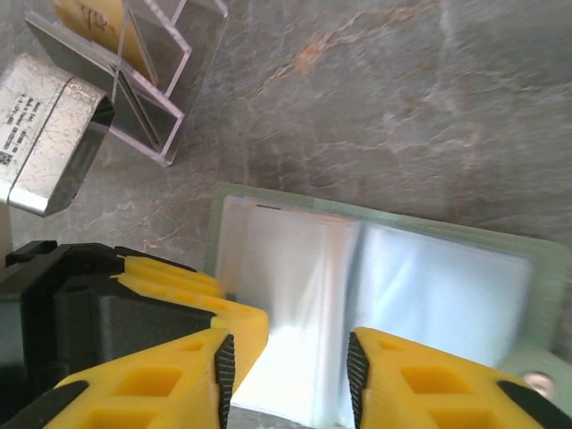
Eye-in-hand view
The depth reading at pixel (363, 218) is 0.160 metres.
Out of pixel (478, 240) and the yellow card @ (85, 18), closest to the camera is pixel (478, 240).
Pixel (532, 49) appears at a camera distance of 0.128 metres.
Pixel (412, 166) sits 0.150 metres from the camera.
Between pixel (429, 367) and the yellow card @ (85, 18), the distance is 0.228 metres.
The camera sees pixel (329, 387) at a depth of 0.158 metres.
